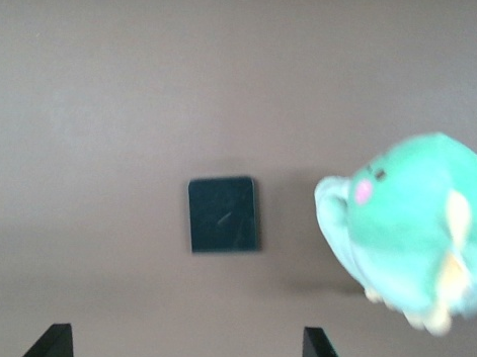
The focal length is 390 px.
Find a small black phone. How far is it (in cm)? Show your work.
Position in the image: (223, 215)
Edges: (222, 177), (226, 252)
Size in the image = √((226 - 222)² + (252 - 177)²) = 75 px
True size ≈ 8.3 cm
Depth = focal length · true size / size in the image = 390 · 8.3 / 75 = 43.2 cm
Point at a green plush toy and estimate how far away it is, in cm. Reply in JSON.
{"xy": [422, 228], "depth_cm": 24.4}
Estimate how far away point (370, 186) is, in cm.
27.2
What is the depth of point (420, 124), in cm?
40.2
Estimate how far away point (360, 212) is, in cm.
27.8
